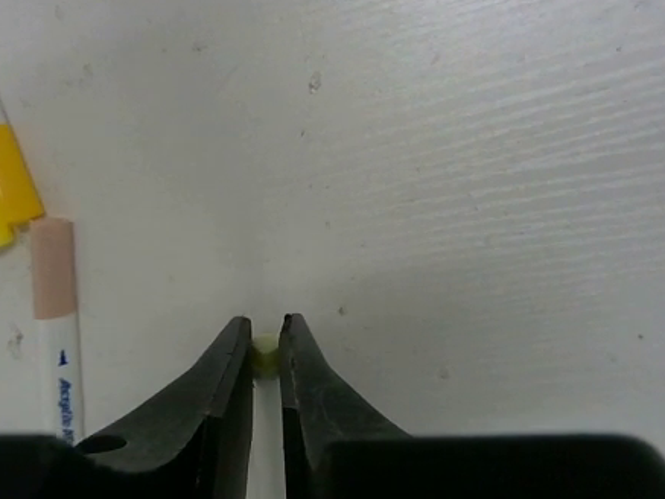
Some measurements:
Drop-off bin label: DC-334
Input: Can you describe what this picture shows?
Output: A robot gripper's dark jaws are closed around a white, pen-like item with a yellowish-green end over a pale, speckled surface, with a peach-capped marker and part of a yellow object at the left.
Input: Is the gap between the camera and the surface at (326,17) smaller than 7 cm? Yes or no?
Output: No
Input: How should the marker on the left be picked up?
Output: Grip it gently across its barrel
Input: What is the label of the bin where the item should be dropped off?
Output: The drop-off bin label is DC-334.
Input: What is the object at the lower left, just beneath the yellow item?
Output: A marker with a peach cap
